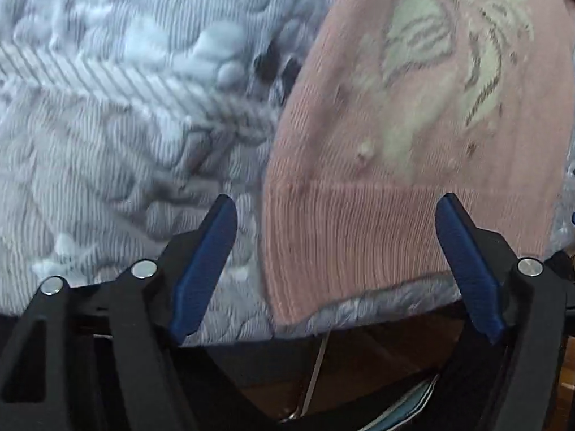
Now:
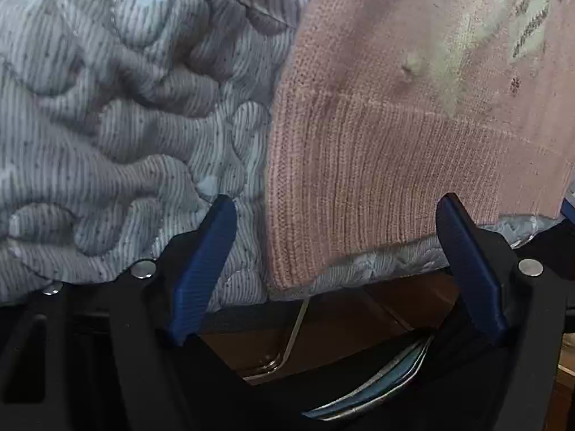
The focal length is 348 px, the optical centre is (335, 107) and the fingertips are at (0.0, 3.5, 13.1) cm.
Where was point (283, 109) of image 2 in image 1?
[269, 199]
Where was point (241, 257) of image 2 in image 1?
[255, 308]
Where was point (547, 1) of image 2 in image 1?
[498, 68]
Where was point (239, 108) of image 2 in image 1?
[238, 198]
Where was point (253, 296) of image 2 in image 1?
[262, 334]
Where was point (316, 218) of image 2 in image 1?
[303, 273]
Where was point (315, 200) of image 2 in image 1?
[301, 260]
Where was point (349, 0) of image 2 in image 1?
[308, 116]
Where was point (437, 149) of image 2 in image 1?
[400, 213]
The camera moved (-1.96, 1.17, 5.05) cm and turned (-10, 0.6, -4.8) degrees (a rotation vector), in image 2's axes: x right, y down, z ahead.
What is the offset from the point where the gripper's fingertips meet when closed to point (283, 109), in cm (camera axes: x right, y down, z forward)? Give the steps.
Same point in image 1: (269, 199)
Lens distortion: too large to triangulate
Depth by eye ≈ 11.9 cm
Right of the camera = (x - centre x) · depth / focal length = (283 - 335) · 11.9 / 348 = -1.8 cm
Down from the camera = (y - centre y) · depth / focal length = (109 - 107) · 11.9 / 348 = 0.1 cm
From the fingertips = (right, down, depth) - fingertips = (-1.8, 0.1, 11.9) - (0.0, 3.5, 13.1) = (-1.8, -3.4, -1.2) cm
Would closing now pinch that exact spot? no
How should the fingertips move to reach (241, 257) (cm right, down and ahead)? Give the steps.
Same point in image 1: (255, 308)
Lens distortion: too large to triangulate
Depth by eye ≈ 12.3 cm
Right of the camera ≈ -3.7 cm
Down from the camera ≈ 5.9 cm
From the fingertips = (right, down, depth) - fingertips = (-3.7, 5.9, 12.3) - (0.0, 3.5, 13.1) = (-3.7, 2.4, -0.8) cm
Would closing now pinch that exact spot? no
